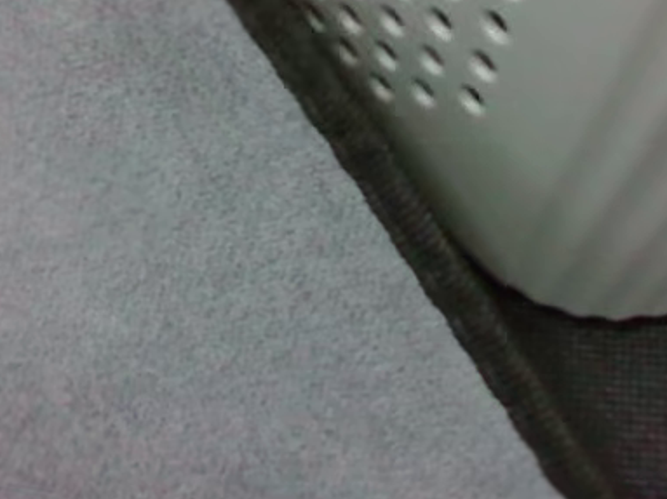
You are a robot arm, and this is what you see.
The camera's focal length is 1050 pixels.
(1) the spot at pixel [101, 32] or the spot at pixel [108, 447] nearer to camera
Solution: I'd say the spot at pixel [108, 447].
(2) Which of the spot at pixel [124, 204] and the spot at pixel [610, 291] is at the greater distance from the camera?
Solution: I think the spot at pixel [124, 204].
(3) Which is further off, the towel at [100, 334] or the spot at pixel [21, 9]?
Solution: The spot at pixel [21, 9] is more distant.
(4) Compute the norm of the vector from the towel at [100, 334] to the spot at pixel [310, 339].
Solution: I get 4.3 cm.
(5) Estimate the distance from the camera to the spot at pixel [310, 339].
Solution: The spot at pixel [310, 339] sits about 21.9 cm away.
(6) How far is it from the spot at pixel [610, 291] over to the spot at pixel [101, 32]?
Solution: Estimated: 13.2 cm.
